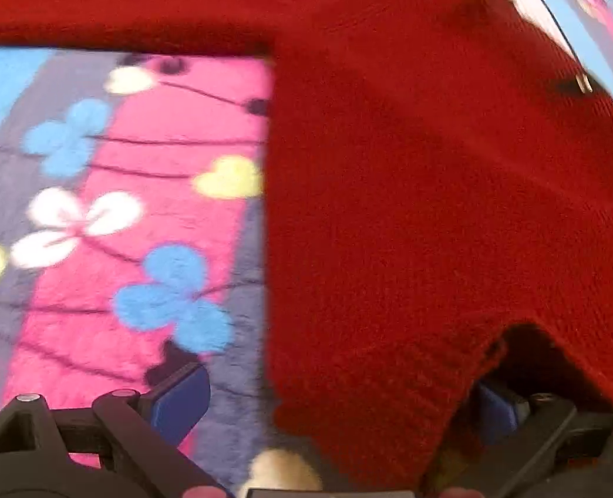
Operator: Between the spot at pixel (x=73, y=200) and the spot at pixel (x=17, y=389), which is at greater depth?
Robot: spot at pixel (x=73, y=200)
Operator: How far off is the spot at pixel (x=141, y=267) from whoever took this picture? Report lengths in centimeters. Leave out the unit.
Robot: 24.5
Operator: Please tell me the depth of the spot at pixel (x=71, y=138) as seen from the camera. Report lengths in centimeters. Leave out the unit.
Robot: 27.8
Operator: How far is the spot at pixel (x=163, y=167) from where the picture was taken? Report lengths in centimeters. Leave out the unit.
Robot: 28.2
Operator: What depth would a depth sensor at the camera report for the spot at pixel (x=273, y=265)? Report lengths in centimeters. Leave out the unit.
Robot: 25.2
